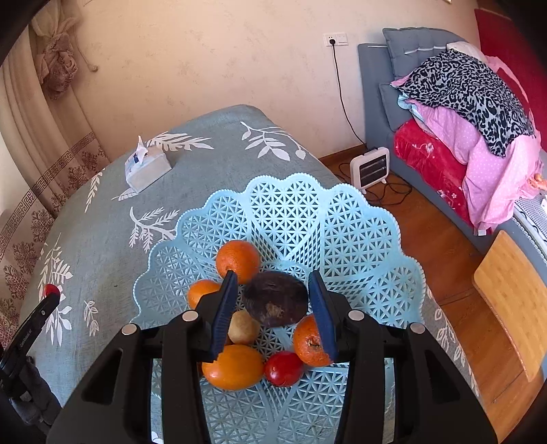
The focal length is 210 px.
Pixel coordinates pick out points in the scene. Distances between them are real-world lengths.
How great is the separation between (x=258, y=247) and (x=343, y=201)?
90 millimetres

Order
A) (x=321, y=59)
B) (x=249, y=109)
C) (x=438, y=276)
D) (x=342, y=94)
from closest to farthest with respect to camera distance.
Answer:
(x=249, y=109), (x=438, y=276), (x=321, y=59), (x=342, y=94)

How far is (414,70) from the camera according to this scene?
31.70 inches

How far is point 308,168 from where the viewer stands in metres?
0.270

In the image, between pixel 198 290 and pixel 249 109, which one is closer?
pixel 198 290

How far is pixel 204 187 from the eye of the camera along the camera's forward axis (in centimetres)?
31.1

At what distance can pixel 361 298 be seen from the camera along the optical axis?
0.135 m

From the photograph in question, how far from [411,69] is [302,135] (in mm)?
923

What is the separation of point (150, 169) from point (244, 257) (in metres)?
0.316

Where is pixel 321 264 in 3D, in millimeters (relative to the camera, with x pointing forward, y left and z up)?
(172, -42, -34)

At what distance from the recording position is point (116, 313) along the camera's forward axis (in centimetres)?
19.3

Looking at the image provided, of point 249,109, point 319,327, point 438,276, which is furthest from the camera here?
point 438,276

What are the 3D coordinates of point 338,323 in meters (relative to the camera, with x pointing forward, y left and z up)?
(0.074, -0.027, -0.040)

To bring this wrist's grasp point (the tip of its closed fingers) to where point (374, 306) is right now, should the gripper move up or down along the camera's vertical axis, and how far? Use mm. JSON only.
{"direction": "down", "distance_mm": 19}

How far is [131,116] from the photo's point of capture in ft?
2.806

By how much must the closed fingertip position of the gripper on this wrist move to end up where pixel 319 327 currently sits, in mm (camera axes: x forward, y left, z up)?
(-41, -21, -11)

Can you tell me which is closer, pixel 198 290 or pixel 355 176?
pixel 198 290

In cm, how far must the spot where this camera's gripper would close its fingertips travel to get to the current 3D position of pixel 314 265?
5.9

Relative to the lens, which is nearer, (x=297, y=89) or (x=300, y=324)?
(x=300, y=324)

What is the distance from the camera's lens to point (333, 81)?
107.6cm

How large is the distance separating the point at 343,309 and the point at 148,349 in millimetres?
84

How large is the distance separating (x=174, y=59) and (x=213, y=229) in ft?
3.642

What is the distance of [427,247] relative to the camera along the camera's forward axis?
87.1cm

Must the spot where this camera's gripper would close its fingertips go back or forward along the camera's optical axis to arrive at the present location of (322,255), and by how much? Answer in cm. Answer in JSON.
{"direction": "forward", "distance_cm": 4.3}

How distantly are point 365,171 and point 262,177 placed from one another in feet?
3.752

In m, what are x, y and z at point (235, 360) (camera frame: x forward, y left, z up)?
(0.115, 0.023, -0.089)

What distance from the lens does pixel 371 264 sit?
0.136 metres
